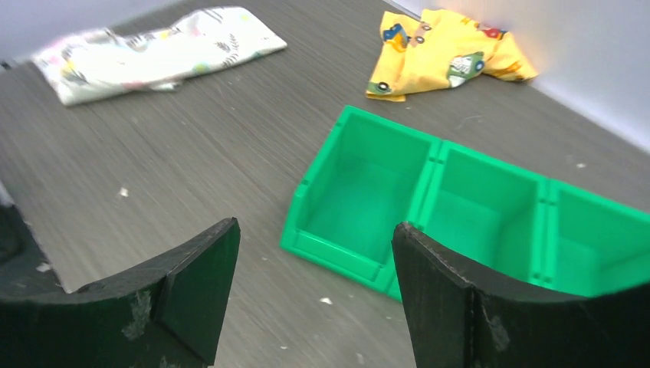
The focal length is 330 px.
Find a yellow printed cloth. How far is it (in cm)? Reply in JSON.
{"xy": [441, 49], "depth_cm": 57.6}
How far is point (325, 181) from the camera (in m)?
0.405
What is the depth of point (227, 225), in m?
0.136
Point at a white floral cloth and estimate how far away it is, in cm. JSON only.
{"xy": [96, 64], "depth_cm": 45.9}
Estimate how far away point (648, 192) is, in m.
0.461
